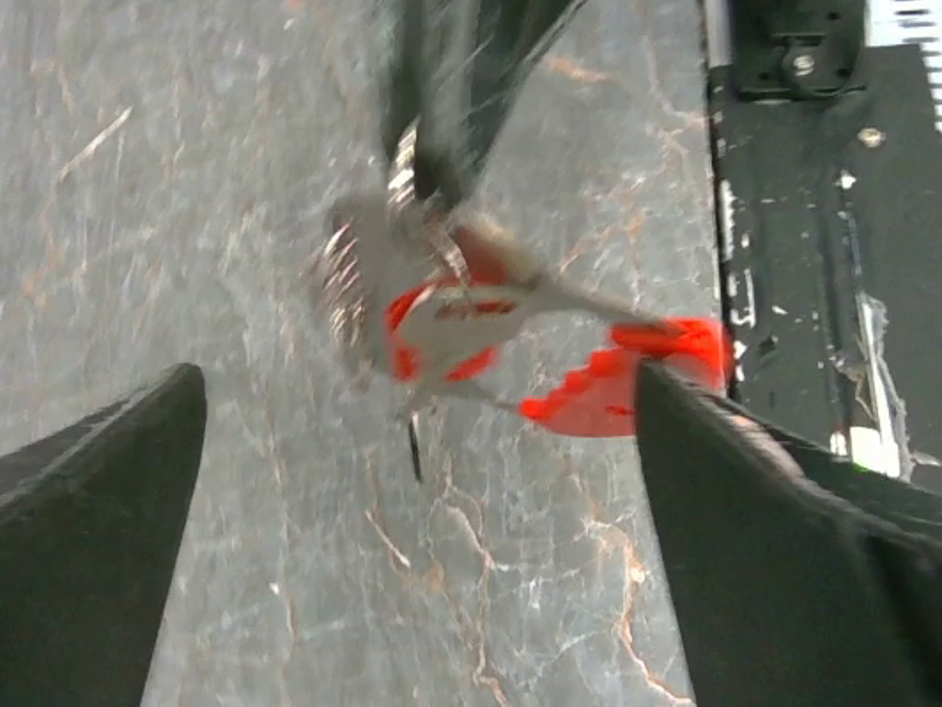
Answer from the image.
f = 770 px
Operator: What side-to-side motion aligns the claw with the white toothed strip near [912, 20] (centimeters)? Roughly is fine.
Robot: 28cm to the right
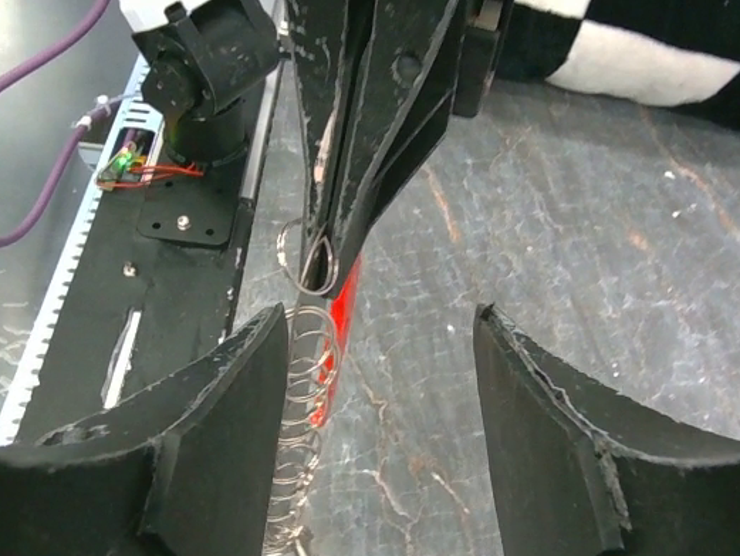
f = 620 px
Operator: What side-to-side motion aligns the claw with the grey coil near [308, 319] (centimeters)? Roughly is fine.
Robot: 2cm to the left
